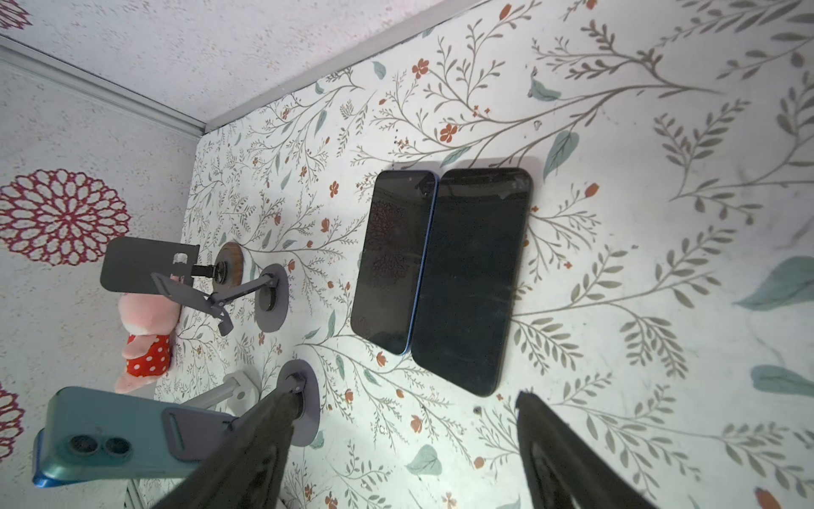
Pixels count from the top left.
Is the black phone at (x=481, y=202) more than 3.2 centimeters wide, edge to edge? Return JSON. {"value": true}
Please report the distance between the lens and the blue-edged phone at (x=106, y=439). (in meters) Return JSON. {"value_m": 0.18}
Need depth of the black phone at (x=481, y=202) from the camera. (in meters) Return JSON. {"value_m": 0.21}
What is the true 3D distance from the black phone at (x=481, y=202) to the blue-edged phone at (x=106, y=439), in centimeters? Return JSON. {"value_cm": 29}
